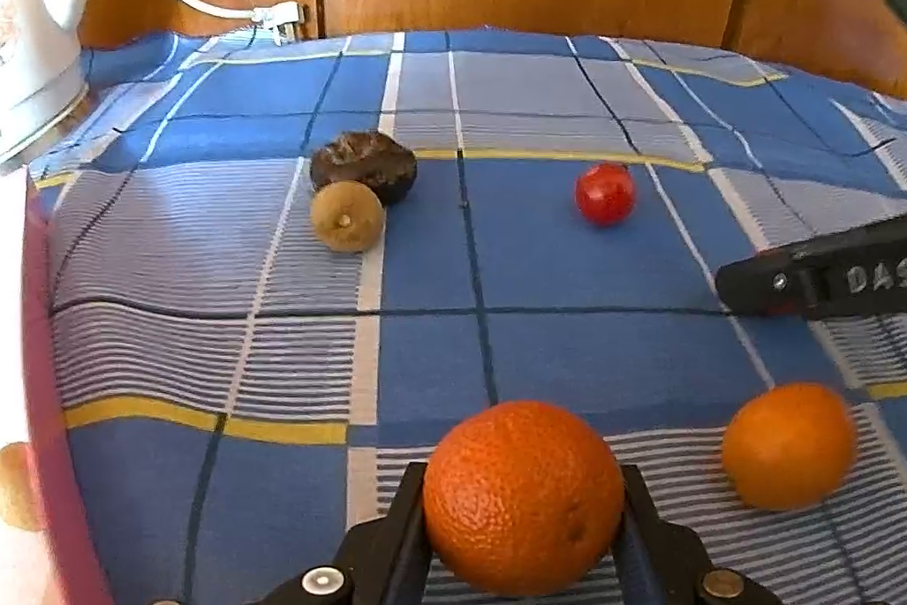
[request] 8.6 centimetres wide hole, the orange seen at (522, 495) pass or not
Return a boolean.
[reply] true
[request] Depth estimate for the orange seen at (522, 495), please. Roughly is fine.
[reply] 9 centimetres
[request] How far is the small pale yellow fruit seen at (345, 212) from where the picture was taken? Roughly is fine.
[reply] 18 centimetres
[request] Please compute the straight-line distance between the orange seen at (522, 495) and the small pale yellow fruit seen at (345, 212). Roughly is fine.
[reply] 13 centimetres
